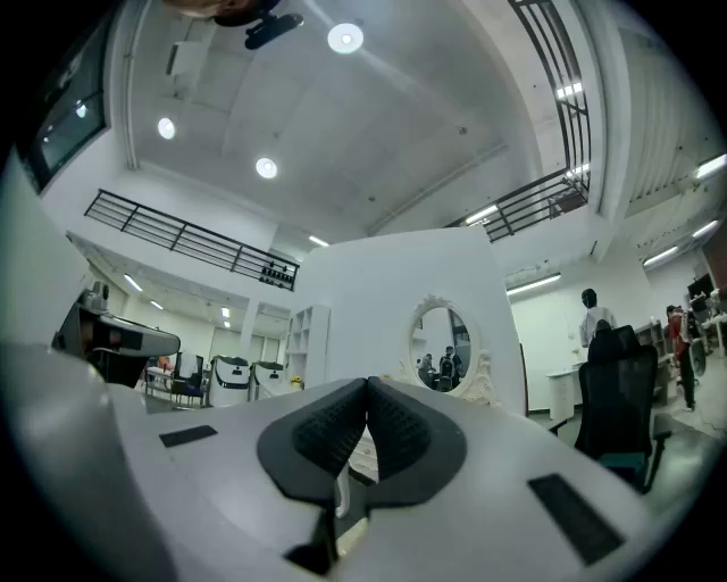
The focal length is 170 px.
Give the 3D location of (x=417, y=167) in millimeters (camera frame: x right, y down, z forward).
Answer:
(1541, -3720, 4496)

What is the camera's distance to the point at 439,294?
4.068ft

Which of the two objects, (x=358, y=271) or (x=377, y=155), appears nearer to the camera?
(x=358, y=271)

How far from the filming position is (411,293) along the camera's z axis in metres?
1.447

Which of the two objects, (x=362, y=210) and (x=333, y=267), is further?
(x=362, y=210)

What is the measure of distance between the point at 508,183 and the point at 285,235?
801.2 cm

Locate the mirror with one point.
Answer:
(442,349)

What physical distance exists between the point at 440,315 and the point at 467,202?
6076mm

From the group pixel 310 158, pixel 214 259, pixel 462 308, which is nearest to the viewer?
pixel 462 308

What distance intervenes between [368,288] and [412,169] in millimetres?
4724

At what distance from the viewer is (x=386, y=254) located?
1879mm

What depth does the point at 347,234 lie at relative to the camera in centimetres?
659.2

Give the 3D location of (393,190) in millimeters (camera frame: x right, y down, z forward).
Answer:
(880, -3265, 5170)

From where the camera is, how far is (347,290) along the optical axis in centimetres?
227.1

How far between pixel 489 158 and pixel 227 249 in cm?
798.0

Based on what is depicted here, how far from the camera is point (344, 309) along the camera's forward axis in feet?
7.088

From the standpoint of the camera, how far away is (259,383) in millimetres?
2391

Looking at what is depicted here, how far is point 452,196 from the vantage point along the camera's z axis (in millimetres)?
5158
